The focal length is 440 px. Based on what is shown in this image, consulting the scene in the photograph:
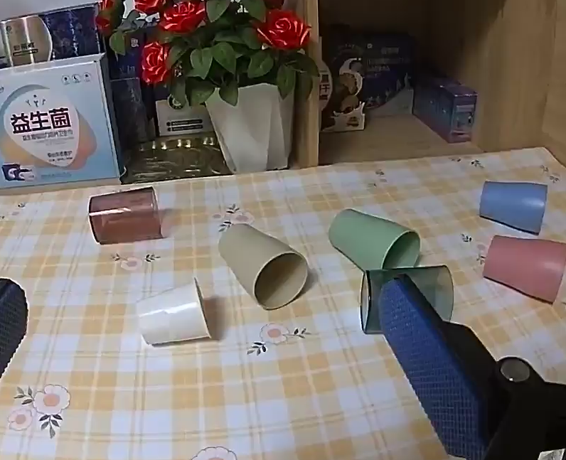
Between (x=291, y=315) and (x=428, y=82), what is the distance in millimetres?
731

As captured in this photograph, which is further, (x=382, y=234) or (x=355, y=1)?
(x=355, y=1)

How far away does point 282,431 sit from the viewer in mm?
369

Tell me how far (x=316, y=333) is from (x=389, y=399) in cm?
11.4

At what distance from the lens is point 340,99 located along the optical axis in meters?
0.941

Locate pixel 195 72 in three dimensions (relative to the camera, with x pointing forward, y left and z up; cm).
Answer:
(60.8, 12.7, 23.3)

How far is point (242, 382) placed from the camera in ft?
1.358

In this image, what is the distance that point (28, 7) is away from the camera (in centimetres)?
81.6

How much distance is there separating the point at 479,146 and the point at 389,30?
36.9cm

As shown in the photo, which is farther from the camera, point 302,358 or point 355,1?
point 355,1

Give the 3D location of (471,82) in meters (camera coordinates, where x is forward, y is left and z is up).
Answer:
(0.896, -0.442, 0.311)

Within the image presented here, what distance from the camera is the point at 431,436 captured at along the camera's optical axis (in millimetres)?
358

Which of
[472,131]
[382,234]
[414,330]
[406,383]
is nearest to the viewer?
[414,330]

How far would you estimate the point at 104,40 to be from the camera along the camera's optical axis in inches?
30.10

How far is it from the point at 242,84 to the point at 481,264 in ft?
1.480

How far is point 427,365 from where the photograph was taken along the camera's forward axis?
3.80 inches

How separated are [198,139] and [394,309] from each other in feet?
2.914

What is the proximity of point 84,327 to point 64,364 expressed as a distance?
57 mm

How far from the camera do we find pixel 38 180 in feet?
2.540

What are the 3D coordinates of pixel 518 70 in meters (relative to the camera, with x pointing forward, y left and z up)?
(0.758, -0.496, 0.292)

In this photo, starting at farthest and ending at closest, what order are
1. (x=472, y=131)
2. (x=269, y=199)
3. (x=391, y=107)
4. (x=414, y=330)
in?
(x=391, y=107) > (x=472, y=131) > (x=269, y=199) > (x=414, y=330)

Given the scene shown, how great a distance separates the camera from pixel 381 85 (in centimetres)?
101.6

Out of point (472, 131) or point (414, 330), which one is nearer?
point (414, 330)
